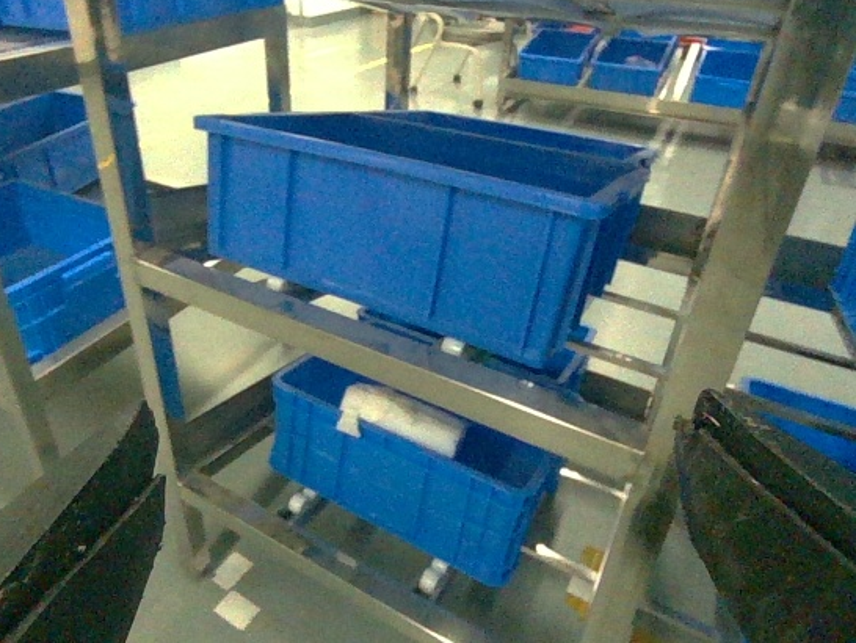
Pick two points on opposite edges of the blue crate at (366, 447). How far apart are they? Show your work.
Actual size: about 40.2 cm
Opposite edges: (277, 406), (529, 524)
Apparent size = sqrt((529 - 277)^2 + (524 - 406)^2) = 278 px
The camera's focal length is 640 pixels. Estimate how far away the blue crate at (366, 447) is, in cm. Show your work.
Distance from the camera = focal length * actual size / apparent size = 640 * 40.2 / 278 = 92.5 cm
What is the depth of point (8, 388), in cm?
98.7
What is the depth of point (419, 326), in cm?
71.0
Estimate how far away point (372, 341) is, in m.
0.645
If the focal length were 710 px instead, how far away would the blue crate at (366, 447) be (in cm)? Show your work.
Distance from the camera = focal length * actual size / apparent size = 710 * 40.2 / 278 = 102.7 cm
